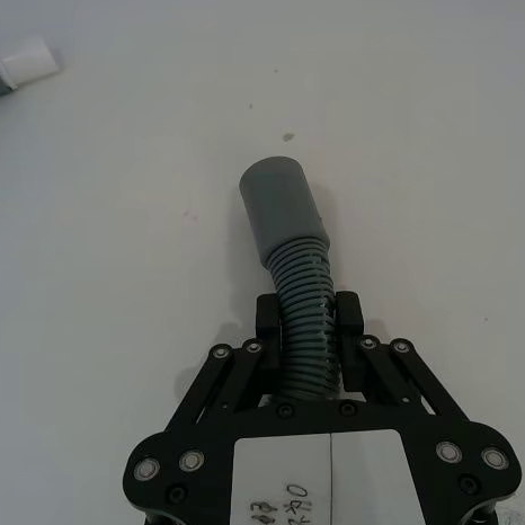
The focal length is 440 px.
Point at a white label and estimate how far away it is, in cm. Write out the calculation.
Position in the image: (329, 471)
Endpoints: (232, 481), (411, 481)
Span in pixels = 411 - 232 = 179 px
True span: about 4.1 cm
Distance from the camera = focal length * true span / span in pixels = 440 * 4.1 / 179 = 10.1 cm
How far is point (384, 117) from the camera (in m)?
0.198
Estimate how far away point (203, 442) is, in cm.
11.0
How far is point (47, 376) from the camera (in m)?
0.158
